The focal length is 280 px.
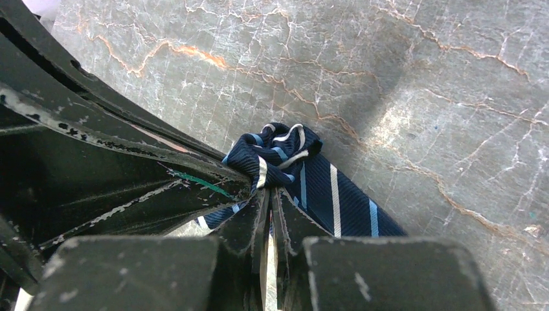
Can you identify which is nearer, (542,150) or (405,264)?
(405,264)

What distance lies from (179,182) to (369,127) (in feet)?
0.298

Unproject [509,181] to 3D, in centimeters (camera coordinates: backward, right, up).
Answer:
(-10.6, 9.1, -1.0)

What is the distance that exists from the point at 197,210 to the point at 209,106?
0.095 m

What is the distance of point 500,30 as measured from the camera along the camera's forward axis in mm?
108

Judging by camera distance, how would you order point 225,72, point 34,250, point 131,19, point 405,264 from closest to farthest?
point 405,264 < point 34,250 < point 225,72 < point 131,19

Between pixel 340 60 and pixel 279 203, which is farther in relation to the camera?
pixel 340 60

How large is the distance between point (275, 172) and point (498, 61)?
100 mm

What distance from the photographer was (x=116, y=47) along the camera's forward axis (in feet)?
0.878

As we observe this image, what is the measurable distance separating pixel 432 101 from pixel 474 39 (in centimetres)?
2.8

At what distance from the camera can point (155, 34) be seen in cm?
23.4

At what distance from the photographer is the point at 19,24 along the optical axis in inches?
3.10

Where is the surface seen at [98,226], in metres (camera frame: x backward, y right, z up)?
(-0.097, -0.061, -0.024)

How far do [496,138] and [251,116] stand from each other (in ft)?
0.402

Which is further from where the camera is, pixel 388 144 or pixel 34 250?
pixel 388 144

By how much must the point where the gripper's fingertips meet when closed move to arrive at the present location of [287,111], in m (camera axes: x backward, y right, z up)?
(-0.012, 0.010, 0.043)

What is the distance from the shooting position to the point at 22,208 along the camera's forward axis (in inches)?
3.17

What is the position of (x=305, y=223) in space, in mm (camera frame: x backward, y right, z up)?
(-90, 11, -21)

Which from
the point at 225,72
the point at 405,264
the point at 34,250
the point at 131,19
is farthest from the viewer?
the point at 131,19

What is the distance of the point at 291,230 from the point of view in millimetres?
83

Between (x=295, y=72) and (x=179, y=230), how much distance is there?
14.2cm

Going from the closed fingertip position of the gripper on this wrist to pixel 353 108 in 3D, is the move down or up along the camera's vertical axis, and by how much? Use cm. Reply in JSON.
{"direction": "up", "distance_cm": 4.1}

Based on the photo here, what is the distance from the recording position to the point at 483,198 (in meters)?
0.111

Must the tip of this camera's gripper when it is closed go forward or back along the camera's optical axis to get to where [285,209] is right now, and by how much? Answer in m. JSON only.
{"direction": "back", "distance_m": 0.046}

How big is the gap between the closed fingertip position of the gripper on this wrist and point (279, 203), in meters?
0.037

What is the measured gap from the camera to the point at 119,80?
0.265 m

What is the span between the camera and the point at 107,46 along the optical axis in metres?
0.278
